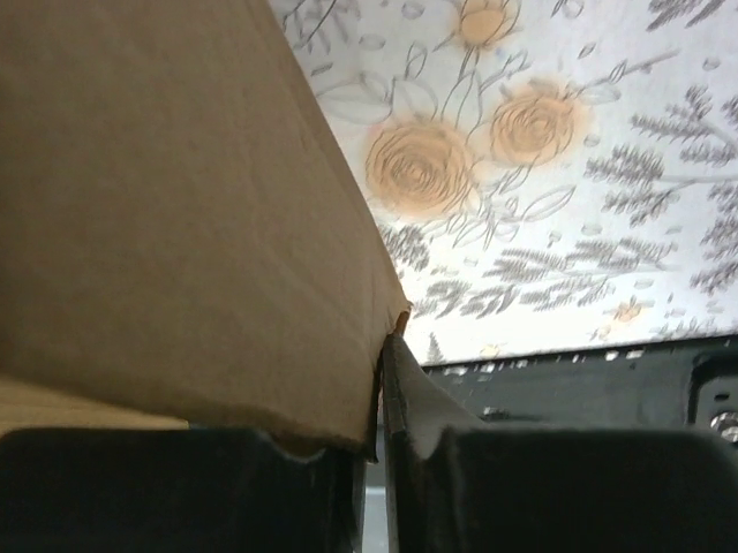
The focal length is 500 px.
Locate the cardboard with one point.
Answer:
(117, 207)

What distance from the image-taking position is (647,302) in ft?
0.676

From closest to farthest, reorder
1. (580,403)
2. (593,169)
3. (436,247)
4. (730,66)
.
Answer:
(730,66) < (593,169) < (436,247) < (580,403)

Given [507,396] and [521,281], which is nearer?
[521,281]

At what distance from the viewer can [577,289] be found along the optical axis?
0.681ft

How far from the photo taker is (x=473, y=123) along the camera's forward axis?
6.60 inches

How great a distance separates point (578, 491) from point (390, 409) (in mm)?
59

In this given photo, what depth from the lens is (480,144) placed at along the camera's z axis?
0.565ft

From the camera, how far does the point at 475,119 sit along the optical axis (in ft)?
0.547

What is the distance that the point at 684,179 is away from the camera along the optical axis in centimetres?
16.8

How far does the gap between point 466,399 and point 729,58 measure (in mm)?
188

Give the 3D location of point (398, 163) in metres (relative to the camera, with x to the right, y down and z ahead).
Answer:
(0.011, -0.041, 0.182)

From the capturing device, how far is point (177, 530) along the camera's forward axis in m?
0.030

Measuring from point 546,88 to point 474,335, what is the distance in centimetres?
11.9

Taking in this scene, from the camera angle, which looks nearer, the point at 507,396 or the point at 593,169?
the point at 593,169

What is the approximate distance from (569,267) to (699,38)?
90 mm

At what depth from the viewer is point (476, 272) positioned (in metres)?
0.210

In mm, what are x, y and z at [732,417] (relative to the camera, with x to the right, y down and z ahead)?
(172, 67, 229)
